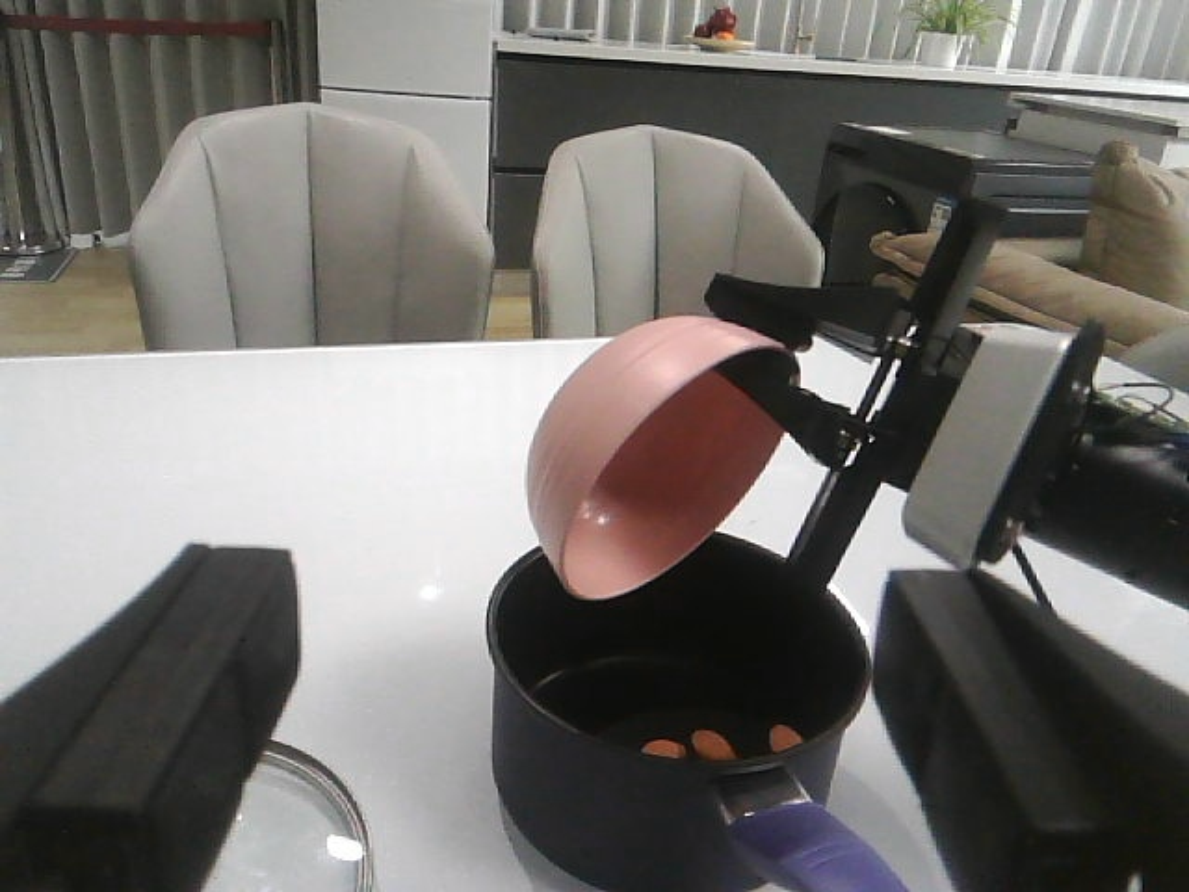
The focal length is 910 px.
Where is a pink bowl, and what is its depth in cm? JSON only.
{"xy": [645, 450], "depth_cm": 42.2}
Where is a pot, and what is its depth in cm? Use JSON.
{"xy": [729, 651], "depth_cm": 47.8}
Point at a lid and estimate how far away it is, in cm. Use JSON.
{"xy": [300, 831], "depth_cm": 39.8}
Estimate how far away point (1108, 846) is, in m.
0.07
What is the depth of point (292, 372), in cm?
85.0
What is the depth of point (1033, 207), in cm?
207.2
